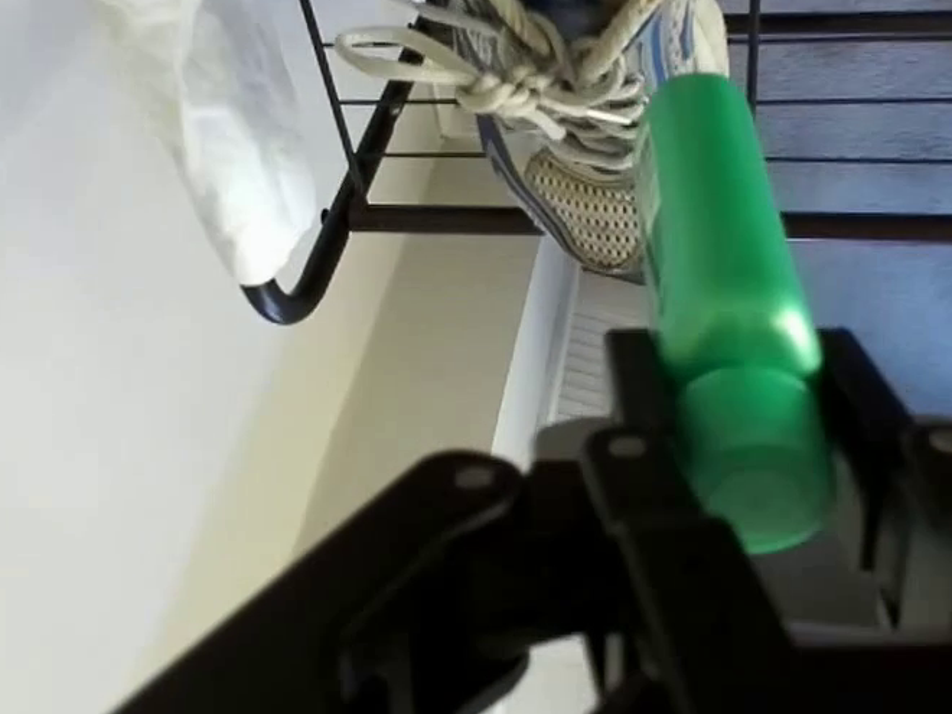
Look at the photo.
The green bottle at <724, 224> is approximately 0.023 m in width.
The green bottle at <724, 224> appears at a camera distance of 0.171 m.
